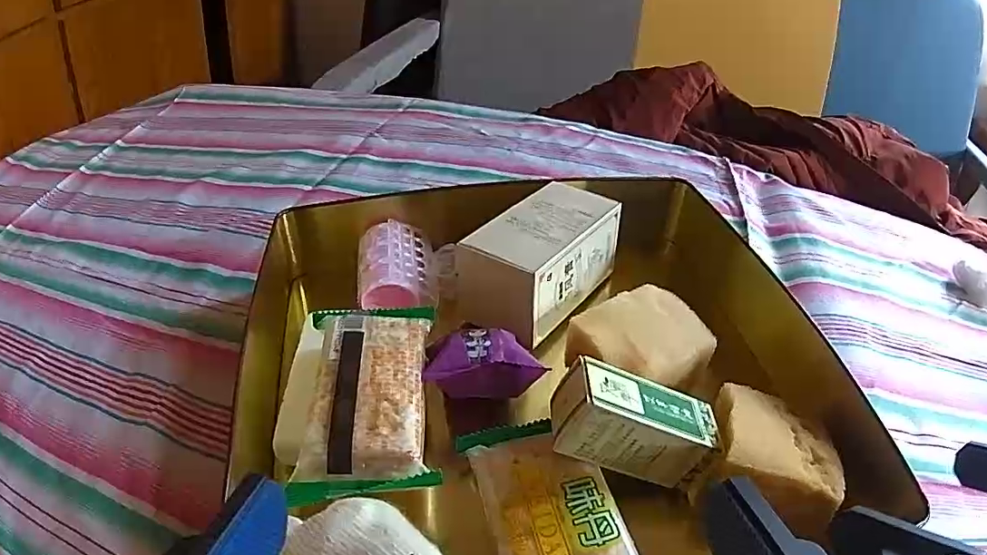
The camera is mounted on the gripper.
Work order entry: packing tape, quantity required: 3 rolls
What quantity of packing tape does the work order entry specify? 3 rolls
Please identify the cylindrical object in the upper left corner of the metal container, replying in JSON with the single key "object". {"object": "pink hair roller"}
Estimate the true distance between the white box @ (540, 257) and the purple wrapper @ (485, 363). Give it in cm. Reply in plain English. Straight-line distance, the white box @ (540, 257) to the purple wrapper @ (485, 363): 6.8 cm.
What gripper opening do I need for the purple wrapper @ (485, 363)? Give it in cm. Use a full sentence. For the purple wrapper @ (485, 363), the width is 3.3 cm.
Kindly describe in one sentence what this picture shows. A gold-coloured tin holding small boxes, wrapped snacks, sponge-like blocks and a pink roller rests on a striped tablecloth, with gripper parts visible at the bottom edge.
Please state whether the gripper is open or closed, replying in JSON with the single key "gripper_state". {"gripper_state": "open"}
